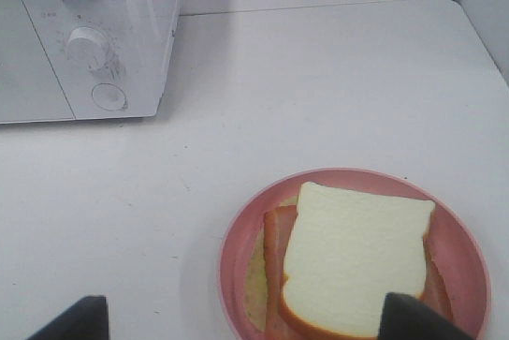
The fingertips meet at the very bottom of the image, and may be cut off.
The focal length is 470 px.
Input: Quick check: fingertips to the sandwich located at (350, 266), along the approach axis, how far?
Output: The sandwich located at (350, 266) is 20.3 centimetres ahead.
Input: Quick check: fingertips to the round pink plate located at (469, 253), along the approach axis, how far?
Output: The round pink plate located at (469, 253) is 23.6 centimetres ahead.
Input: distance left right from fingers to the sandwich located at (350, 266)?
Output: From here, 8.3 centimetres to the right.
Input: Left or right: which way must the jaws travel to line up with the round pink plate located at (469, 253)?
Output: Going by the photo, right.
